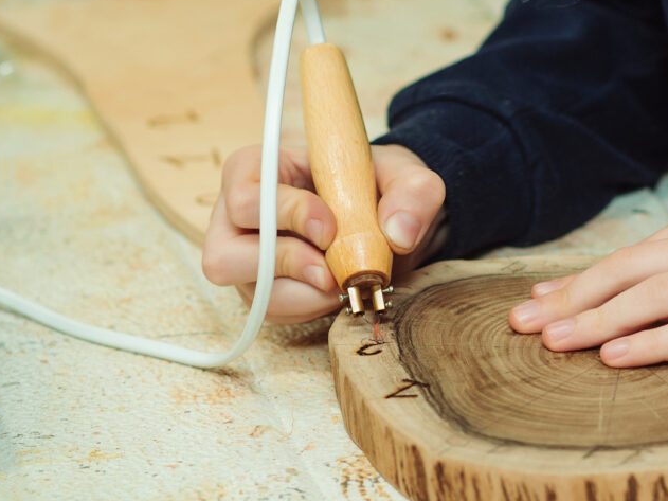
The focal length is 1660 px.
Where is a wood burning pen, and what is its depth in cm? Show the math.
Pixel: (345, 178)
Edges: (318, 46), (374, 310)
Size in pixels = √((374 − 318)² + (310 − 46)²) = 270 px
Real size ≈ 10.3 cm
Depth = focal length × real size / size in pixels = 1660 × 10.3 / 270 = 63.3 cm
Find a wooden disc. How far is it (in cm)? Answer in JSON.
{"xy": [607, 423], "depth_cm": 55.8}
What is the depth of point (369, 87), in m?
0.937
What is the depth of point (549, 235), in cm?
75.7
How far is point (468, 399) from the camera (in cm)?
57.6
